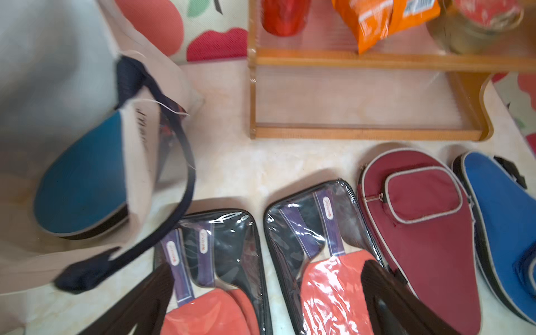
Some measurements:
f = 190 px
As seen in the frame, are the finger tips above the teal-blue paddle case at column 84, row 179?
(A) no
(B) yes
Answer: (A)
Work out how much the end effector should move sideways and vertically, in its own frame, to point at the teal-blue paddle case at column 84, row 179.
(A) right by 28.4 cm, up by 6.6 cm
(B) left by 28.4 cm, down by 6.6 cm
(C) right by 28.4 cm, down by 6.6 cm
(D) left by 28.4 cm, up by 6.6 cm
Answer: (B)
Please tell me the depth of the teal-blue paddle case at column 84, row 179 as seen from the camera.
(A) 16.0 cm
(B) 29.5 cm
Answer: (B)
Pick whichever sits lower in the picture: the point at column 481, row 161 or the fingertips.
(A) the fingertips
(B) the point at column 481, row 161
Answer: (A)
